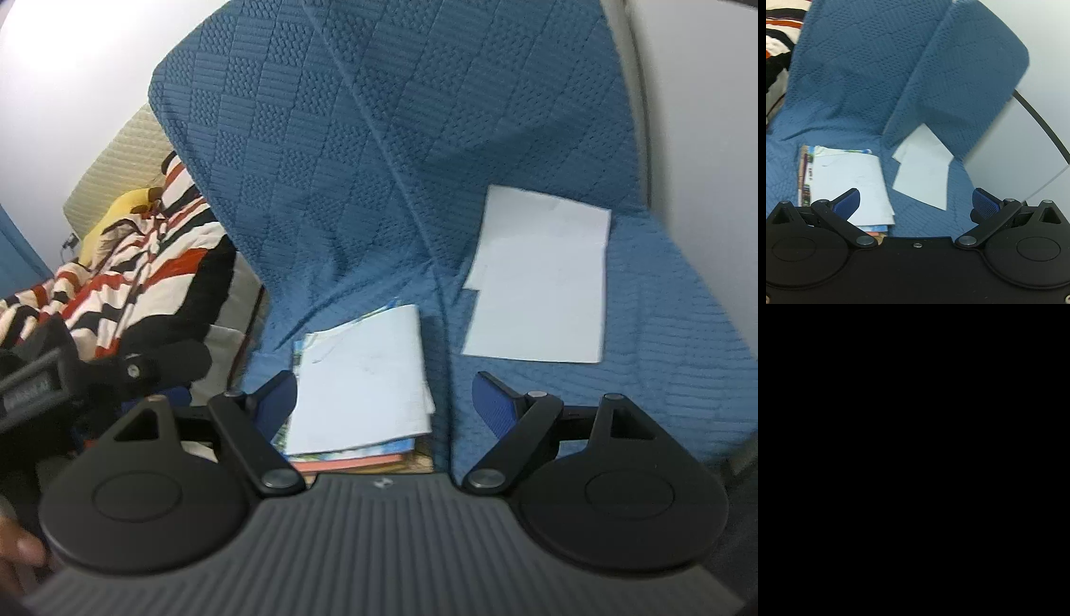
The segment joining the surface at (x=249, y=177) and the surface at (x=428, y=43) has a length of 34.1cm.
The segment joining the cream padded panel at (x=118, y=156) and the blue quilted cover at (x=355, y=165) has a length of 161.2cm.
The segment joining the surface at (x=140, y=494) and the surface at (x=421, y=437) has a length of 33.2cm.
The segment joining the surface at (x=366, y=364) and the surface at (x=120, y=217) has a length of 143.4cm.
